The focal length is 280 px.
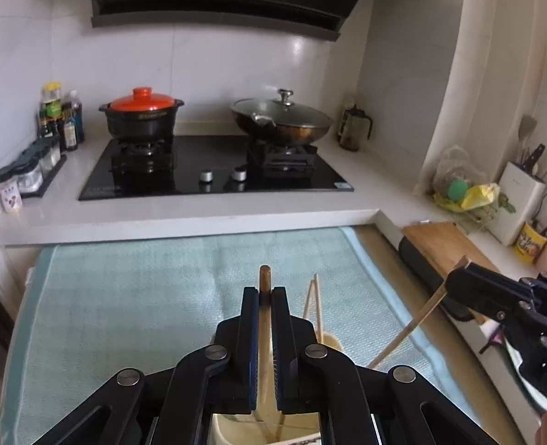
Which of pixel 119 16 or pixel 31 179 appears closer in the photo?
pixel 31 179

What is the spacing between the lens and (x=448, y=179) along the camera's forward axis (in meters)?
0.78

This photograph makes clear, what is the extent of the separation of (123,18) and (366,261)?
1.02 metres

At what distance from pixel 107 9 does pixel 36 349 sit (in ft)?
3.10

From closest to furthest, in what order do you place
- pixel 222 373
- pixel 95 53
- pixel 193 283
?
pixel 222 373 → pixel 193 283 → pixel 95 53

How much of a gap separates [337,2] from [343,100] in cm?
46.4

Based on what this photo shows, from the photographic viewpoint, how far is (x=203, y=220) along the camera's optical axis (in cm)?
59.7

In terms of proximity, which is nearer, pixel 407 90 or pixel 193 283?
pixel 193 283

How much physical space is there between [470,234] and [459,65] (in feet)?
1.72

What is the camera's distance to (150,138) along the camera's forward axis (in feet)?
2.32

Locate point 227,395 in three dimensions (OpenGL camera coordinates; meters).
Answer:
(-0.012, -0.047, -0.066)

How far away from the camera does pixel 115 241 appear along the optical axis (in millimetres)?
558

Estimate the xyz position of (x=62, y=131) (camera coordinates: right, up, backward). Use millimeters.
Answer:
(-715, 313, -737)

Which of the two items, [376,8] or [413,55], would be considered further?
[376,8]

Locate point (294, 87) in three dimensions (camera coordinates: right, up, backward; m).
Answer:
(0.087, 0.544, -1.055)

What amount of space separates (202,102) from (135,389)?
42.40 inches

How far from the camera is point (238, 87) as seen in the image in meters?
0.99

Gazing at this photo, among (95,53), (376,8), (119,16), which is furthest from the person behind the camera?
(376,8)

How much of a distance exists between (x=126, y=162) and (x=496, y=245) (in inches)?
45.09

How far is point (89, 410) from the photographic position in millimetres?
48

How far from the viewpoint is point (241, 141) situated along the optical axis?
3.267 ft

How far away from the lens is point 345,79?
1.09 metres

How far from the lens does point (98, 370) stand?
33.0cm
